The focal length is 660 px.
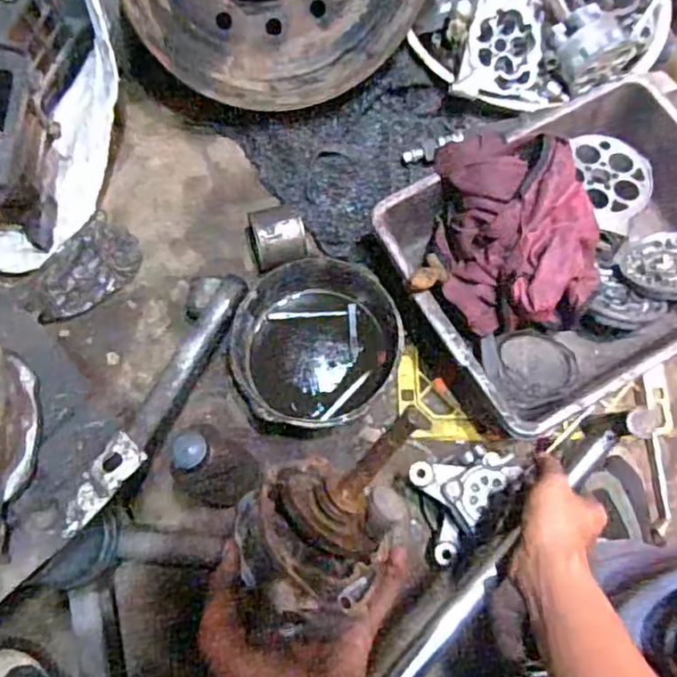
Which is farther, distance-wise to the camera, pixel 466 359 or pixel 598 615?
pixel 466 359

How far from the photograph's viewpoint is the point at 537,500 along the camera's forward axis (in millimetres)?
545

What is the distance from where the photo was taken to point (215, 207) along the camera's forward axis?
84.0 centimetres

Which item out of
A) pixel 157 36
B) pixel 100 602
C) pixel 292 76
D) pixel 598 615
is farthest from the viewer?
pixel 292 76

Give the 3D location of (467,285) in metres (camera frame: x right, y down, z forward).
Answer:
(0.143, -0.059, 0.732)

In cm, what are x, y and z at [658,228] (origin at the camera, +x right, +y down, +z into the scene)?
(40.6, -14.0, 83.6)

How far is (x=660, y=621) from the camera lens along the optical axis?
20.24 inches

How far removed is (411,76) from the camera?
891 mm

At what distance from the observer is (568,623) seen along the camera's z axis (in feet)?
1.472

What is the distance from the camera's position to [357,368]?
804 millimetres

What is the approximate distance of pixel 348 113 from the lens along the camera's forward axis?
88.8cm

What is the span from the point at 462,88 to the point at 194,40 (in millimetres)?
344

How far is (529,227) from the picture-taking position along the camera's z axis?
2.188 feet

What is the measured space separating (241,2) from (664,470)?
0.778 meters

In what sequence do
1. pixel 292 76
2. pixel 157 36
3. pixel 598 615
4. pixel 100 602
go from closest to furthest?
pixel 598 615, pixel 100 602, pixel 157 36, pixel 292 76

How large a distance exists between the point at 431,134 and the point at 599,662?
26.51 inches

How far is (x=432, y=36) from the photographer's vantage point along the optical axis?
88.1 centimetres

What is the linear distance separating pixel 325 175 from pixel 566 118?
30.4 centimetres

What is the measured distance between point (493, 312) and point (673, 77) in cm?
50.4

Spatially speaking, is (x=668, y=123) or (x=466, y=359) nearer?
(x=466, y=359)

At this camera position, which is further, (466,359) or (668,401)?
(668,401)

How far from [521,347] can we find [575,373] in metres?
0.069

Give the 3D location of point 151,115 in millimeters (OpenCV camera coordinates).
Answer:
(-253, -303, 893)
